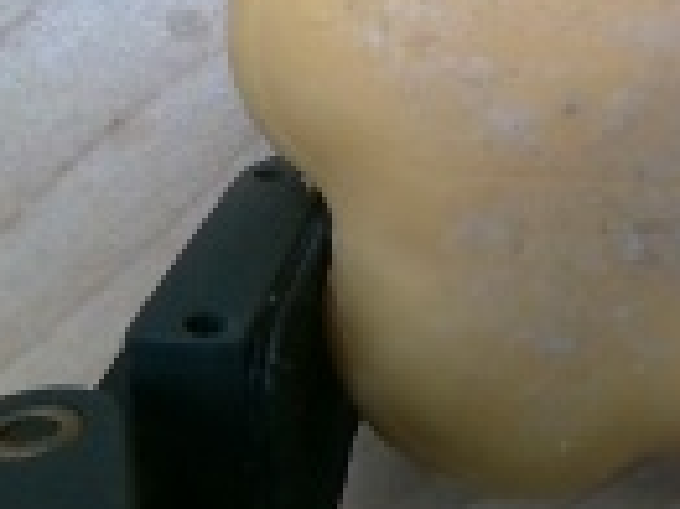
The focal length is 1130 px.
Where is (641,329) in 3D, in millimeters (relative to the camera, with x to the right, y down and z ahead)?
(18, 4, 64)

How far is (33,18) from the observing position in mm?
113

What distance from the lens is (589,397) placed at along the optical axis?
2.62 inches

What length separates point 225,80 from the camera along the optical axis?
0.361 feet

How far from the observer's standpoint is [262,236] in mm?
79

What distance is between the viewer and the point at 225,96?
110mm

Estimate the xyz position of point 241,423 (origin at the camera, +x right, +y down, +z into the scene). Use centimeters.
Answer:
(-0.5, 1.0, 6.9)

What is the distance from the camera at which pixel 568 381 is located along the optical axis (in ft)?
0.218

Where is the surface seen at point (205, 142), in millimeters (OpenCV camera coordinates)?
(-12, -11, 112)

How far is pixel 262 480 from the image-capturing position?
70 mm

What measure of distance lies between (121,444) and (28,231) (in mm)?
56

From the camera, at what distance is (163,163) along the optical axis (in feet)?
0.372

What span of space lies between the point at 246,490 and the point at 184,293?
13 mm

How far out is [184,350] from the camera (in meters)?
0.068
